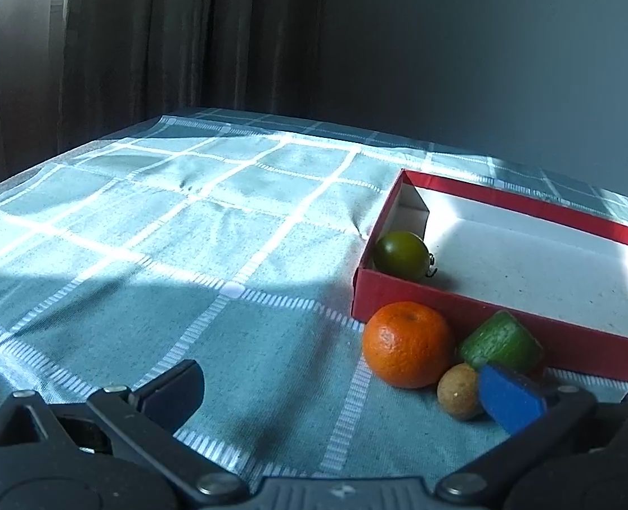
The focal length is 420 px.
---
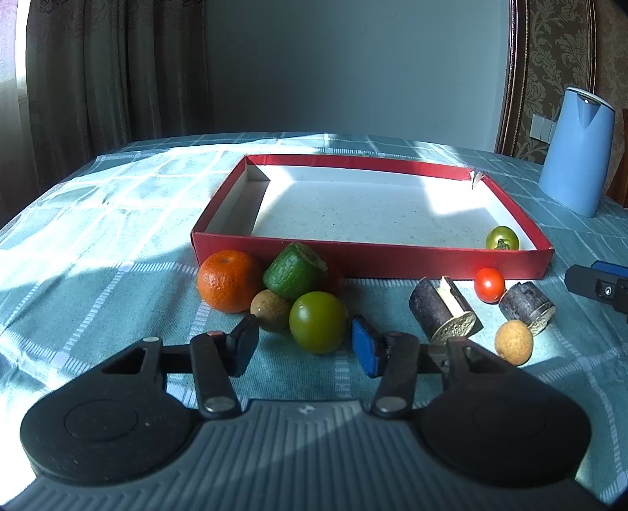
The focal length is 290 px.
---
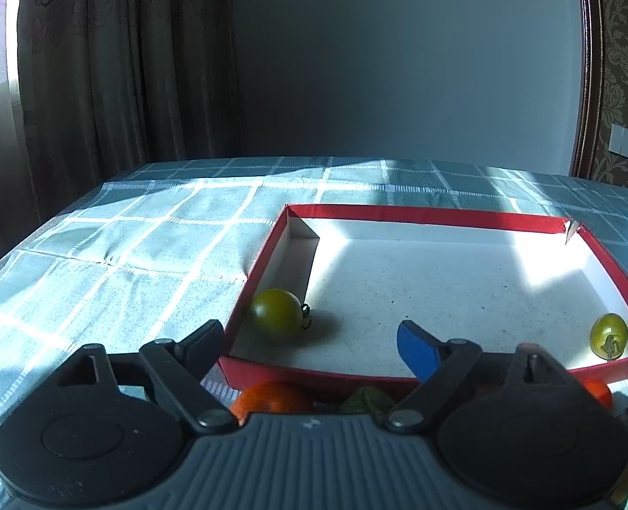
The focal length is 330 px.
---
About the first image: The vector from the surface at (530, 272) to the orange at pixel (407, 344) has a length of 0.170 m.
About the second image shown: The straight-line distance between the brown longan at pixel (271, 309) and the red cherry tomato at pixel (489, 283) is 0.159 m.
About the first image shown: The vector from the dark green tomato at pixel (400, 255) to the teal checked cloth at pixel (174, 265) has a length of 0.142 m.
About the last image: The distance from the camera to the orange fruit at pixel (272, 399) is 0.138 m.
